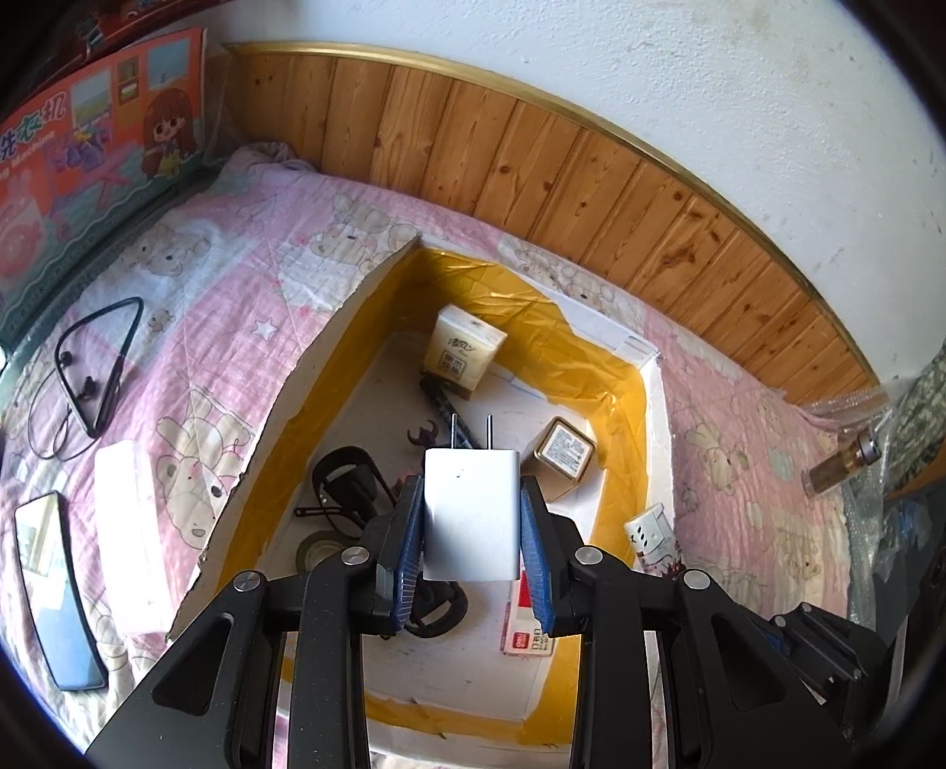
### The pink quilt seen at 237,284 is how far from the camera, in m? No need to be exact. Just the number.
0.33

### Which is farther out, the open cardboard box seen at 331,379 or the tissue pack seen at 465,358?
tissue pack

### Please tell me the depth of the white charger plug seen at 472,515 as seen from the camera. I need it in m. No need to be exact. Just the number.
0.11

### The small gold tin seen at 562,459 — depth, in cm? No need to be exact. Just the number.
27

